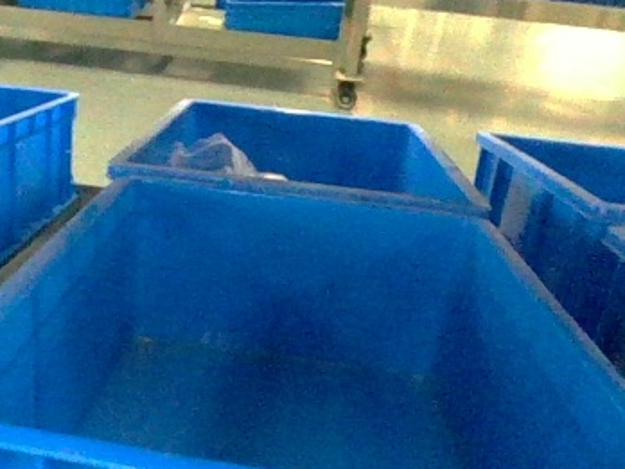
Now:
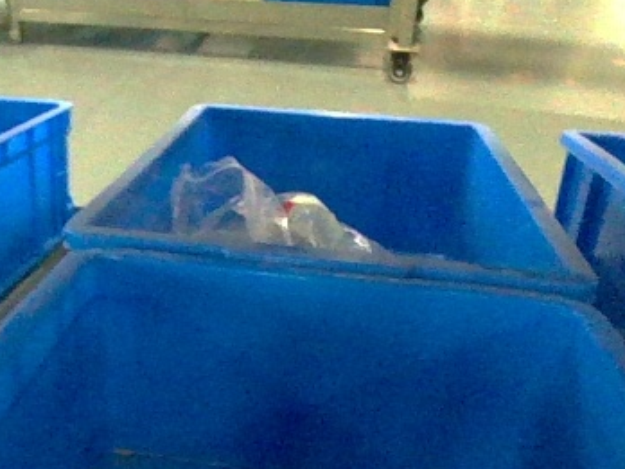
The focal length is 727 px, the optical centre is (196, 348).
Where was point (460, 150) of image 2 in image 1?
[396, 141]
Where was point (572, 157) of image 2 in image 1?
[484, 151]
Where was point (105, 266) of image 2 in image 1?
[141, 188]
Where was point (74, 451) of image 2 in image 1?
[115, 324]
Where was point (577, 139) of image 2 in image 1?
[488, 137]
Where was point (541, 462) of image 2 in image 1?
[453, 331]
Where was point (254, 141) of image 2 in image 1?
[232, 131]
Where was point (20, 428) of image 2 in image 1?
[94, 280]
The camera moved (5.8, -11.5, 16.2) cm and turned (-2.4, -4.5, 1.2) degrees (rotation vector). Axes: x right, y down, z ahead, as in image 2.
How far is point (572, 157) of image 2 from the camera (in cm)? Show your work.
Same point in image 1: (484, 151)
Lens distortion: small
With the camera's turn undone = (484, 151) rotated by (2.4, 4.5, -1.2) degrees = (552, 103)
Shift in y = 103 - 157 = -54 px
Pixels from centre = 103 - 348 = -245 px
Depth = (focal length * move down - pixels from centre * move ahead) / shift = (727 * (-11.5) - (-245) * 16.2) / (-54) = (-8360.5 - (-3969)) / (-54) = -4391.5 / (-54) = 81.3 cm
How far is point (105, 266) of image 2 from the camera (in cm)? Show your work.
Same point in image 1: (141, 188)
Lens distortion: small
With the camera's turn undone = (141, 188) rotated by (2.4, 4.5, -1.2) degrees = (194, 157)
Shift in y = 157 - 266 = -109 px
Pixels from centre = 157 - 348 = -191 px
Depth = (focal length * move down - pixels from centre * move ahead) / shift = (727 * (-11.5) - (-191) * 16.2) / (-109) = (-8360.5 - (-3094.2)) / (-109) = -5266.3 / (-109) = 48.3 cm
